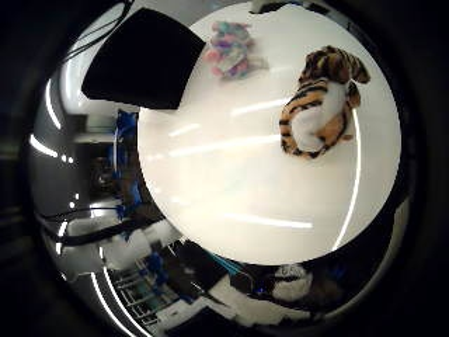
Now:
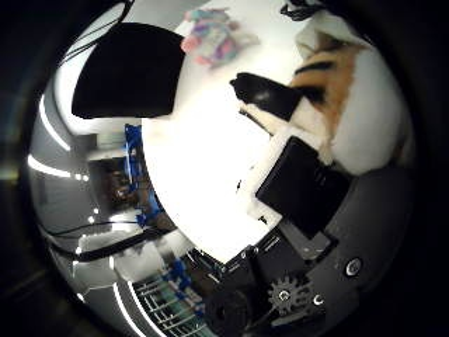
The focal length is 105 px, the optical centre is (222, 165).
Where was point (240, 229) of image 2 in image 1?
[228, 216]
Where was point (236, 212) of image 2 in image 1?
[226, 201]
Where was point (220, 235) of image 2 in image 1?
[210, 222]
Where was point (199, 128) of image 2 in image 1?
[204, 129]
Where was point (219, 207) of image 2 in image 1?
[212, 196]
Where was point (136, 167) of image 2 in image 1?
[122, 155]
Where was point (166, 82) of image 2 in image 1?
[177, 80]
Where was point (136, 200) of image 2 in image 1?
[116, 189]
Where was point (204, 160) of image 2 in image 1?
[204, 156]
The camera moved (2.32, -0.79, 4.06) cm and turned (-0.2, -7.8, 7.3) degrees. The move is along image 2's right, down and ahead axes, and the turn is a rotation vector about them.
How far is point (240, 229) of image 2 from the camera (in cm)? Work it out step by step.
In image 1: (228, 216)
Lens distortion: too large to triangulate
Estimated depth ≈ 16.0 cm
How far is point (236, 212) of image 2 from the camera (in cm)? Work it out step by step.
In image 1: (226, 201)
Lens distortion: small
Corrected for the turn = (226, 201) rotated by (0.2, 7.8, -7.3) degrees = (245, 199)
Parallax in y = 199 - 212 = -13 px
Pixels from centre = 199 - 165 = 34 px
Depth = (focal length × move down - pixels from centre × move ahead) / parallax = (105 × (-0.79) - 34 × 4.06) / (-13) = (-82.95 - 138.04) / (-13) = -220.99 / (-13) = 17.0 cm
